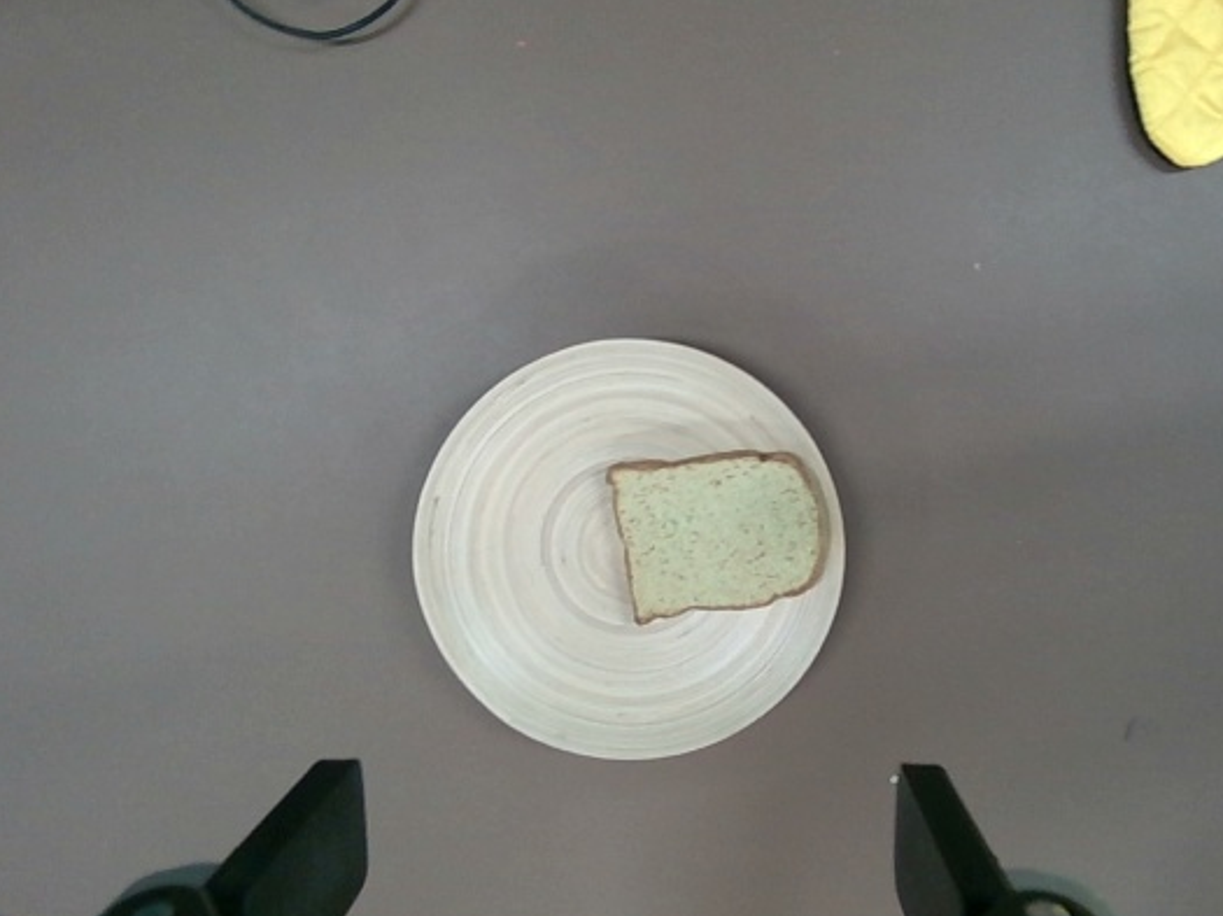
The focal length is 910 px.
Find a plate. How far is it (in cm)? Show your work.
Pixel: (518, 548)
Endpoints: (480, 400), (780, 700)
Size in the image = √((780 − 480)² + (700 − 400)²) = 424 px
True size ≈ 30.6 cm
Distance = focal length × true size ÷ size in the image = 910 × 30.6 ÷ 424 = 65.7 cm
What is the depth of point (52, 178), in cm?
62.3
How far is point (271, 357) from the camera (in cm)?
64.5
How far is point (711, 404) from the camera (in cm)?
63.8
